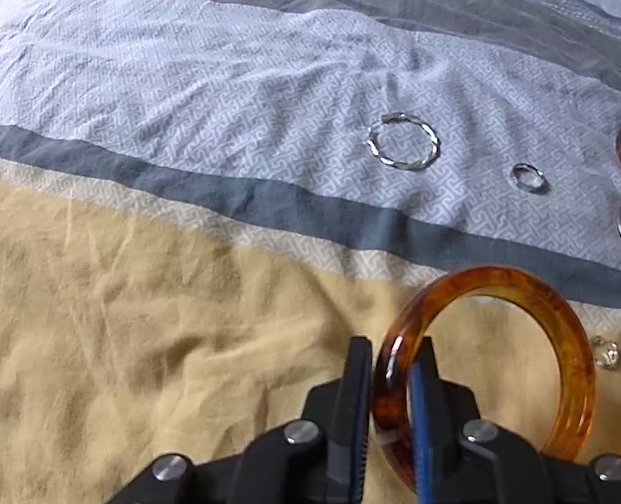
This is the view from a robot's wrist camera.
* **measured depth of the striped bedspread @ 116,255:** 188 mm
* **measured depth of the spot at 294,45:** 275 mm
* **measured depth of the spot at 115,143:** 225 mm
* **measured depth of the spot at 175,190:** 208 mm
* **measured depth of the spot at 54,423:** 150 mm
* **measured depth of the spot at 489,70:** 271 mm
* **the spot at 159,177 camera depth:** 213 mm
